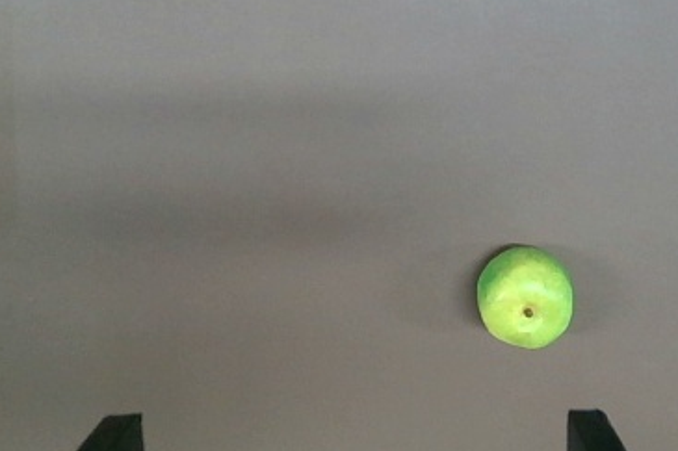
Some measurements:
the apple at (x=522, y=296) depth from viewpoint - 586 millimetres
lateral correction for the apple at (x=522, y=296) - right
